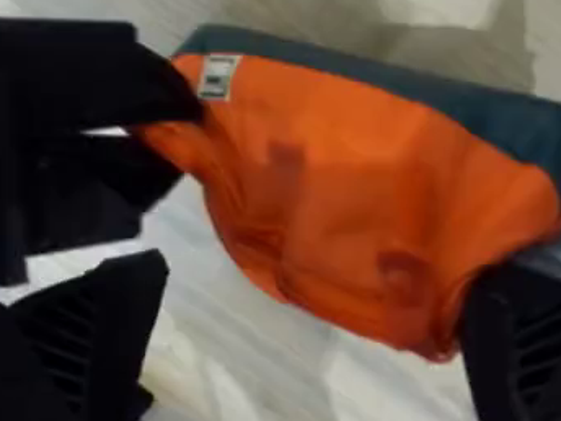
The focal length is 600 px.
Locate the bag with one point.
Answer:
[371, 201]

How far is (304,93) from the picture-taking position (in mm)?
225

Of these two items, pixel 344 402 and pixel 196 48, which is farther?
pixel 344 402

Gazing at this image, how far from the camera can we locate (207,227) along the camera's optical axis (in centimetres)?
38.4

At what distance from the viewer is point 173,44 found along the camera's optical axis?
0.33 meters

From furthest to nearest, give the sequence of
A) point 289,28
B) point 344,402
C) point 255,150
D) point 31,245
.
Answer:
point 344,402 > point 289,28 > point 255,150 > point 31,245

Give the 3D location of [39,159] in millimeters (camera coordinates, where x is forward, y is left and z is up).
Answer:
(209, 83, 18)

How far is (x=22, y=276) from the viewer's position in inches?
7.97

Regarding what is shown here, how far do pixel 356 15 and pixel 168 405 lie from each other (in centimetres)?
34.8

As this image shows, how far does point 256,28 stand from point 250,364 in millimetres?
242

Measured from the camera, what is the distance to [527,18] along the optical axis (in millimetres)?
268

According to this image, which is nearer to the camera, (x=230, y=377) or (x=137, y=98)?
(x=137, y=98)

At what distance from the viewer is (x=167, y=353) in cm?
45.7

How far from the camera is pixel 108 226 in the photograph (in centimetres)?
23.4

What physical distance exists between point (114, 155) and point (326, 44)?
124 millimetres

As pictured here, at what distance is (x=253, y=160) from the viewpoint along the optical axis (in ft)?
0.77

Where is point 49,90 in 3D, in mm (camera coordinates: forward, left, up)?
(205, 78, 40)

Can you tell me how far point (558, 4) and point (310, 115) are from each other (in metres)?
0.13
